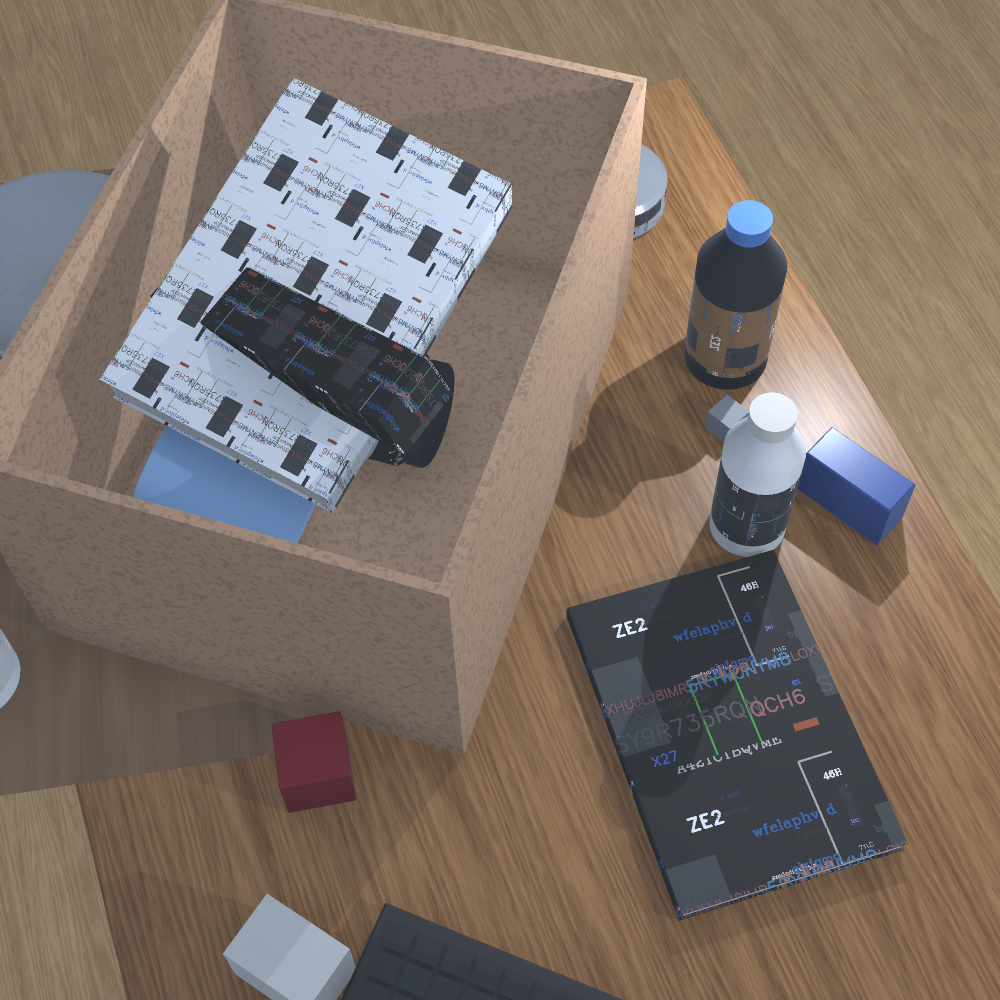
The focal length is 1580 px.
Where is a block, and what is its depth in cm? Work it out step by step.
Pixel: (289, 955)
Edge pixels: (242, 928), (339, 993)
Size in the image = √((339 - 242)² + (993 - 928)²) = 117 px
Real size ≈ 6.9 cm
Depth = focal length × real size / size in the image = 1580 × 6.9 / 117 = 93.2 cm
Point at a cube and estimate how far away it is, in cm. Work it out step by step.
Pixel: (724, 416)
Edge pixels: (711, 431), (738, 403)
Size in the image = √((738 - 711)² + (431 - 403)²) = 39 px
Real size ≈ 2.8 cm
Depth = focal length × real size / size in the image = 1580 × 2.8 / 39 = 113.4 cm
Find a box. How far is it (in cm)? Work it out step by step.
Pixel: (330, 359)
Edge pixels: (304, 396), (348, 318)
Size in the image = √((348 - 304)² + (396 - 318)²) = 90 px
Real size ≈ 5.3 cm
Depth = focal length × real size / size in the image = 1580 × 5.3 / 90 = 93.0 cm
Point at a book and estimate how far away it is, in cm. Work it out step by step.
Pixel: (732, 734)
Edge pixels: (680, 576), (793, 883)
Size in the image = √((793 - 680)² + (883 - 576)²) = 327 px
Real size ≈ 21.9 cm
Depth = focal length × real size / size in the image = 1580 × 21.9 / 327 = 105.8 cm
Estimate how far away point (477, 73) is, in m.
1.064
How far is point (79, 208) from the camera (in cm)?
123.1
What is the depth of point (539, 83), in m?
1.053
